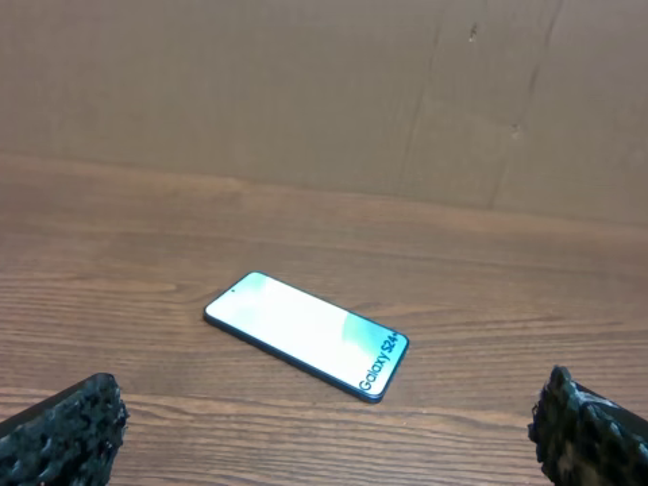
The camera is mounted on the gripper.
**Is the phone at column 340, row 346 positioned less than 20 centimetres from the arm's fingertips? True or false?**
false

